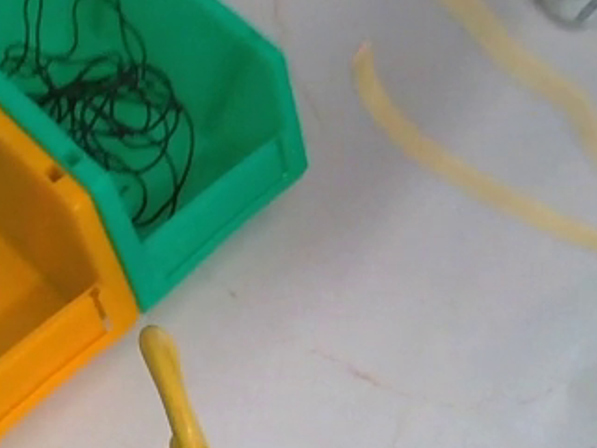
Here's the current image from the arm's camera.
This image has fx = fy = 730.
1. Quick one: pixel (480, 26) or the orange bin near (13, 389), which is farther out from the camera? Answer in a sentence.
It's pixel (480, 26).
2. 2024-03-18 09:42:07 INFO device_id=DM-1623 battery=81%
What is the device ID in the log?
DM-1623
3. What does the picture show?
A green bin holding tangled dark cord sits beside an orange bin on a pale surface, with beige strips to the right and a yellow rod-like tip at the bottom edge.
